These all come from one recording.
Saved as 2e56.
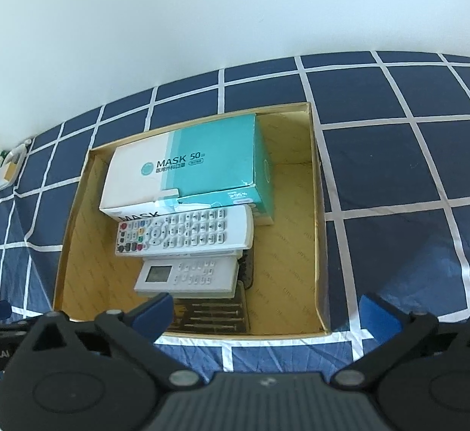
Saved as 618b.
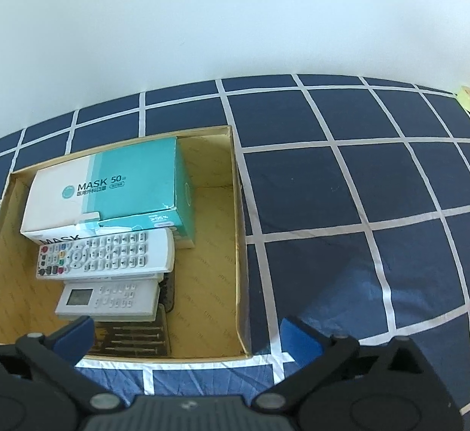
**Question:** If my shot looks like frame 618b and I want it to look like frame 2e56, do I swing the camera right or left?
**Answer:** Left

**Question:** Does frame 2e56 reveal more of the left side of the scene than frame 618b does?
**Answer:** Yes

